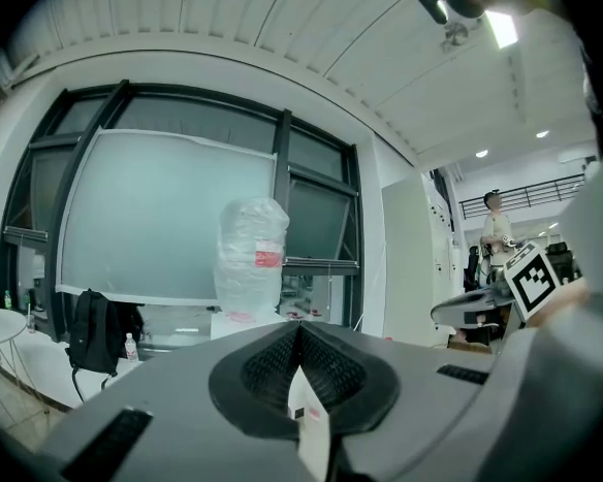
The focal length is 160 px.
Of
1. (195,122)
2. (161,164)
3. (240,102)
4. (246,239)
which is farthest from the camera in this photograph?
(240,102)

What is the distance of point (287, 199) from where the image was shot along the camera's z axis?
3.985ft

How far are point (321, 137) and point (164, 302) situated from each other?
214.5 centimetres

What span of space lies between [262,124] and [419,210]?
64.46 inches

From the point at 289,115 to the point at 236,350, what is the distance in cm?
183.7

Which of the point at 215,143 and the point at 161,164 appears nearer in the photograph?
the point at 161,164

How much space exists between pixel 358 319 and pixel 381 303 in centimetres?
32.3

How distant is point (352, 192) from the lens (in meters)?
1.60

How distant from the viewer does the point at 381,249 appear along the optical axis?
136.1 cm

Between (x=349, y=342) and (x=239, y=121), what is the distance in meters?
1.76

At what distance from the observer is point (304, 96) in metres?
1.17

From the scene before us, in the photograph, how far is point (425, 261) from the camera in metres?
1.01

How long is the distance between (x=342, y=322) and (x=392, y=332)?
58.0cm

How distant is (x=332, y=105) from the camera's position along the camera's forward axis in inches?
50.79

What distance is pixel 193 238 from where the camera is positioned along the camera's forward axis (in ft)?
3.00

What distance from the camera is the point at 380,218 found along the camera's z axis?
1405mm

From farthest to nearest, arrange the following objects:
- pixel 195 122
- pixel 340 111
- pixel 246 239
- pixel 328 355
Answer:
pixel 340 111, pixel 195 122, pixel 246 239, pixel 328 355

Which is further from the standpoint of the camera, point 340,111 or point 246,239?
point 340,111

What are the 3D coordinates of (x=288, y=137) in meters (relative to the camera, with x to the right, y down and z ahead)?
(-0.113, -0.957, 1.290)

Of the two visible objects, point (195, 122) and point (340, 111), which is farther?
point (340, 111)

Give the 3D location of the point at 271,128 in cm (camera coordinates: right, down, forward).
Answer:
(-30.1, -114.5, 137.0)

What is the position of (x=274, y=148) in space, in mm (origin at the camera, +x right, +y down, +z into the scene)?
(-254, -885, 1344)

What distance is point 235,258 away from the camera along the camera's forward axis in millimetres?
496
